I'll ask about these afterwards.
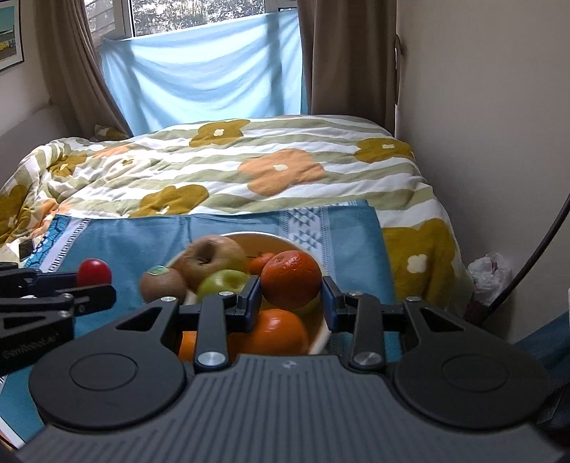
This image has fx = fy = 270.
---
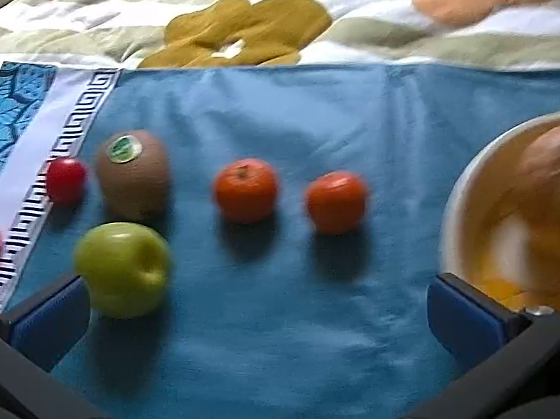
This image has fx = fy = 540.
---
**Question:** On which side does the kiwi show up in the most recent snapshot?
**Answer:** left

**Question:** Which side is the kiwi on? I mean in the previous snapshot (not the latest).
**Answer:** left

